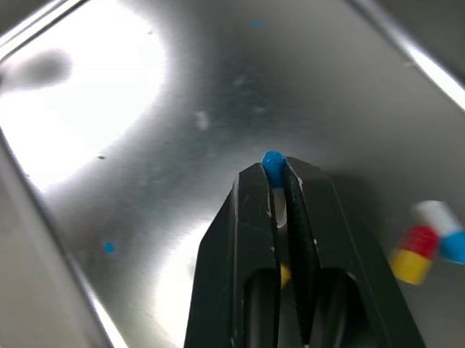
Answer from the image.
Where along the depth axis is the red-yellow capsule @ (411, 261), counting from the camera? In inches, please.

4.3

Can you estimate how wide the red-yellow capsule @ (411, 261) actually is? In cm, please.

1.1

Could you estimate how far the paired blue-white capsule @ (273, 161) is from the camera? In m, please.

0.103

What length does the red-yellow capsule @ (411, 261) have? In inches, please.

0.8

